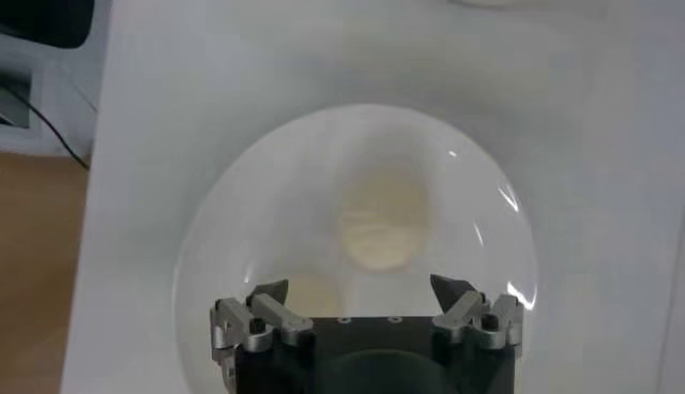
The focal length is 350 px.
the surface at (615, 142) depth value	14.4 inches
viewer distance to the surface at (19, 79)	26.4 inches
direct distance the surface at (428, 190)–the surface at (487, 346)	7.1 inches
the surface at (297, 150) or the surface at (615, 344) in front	the surface at (297, 150)
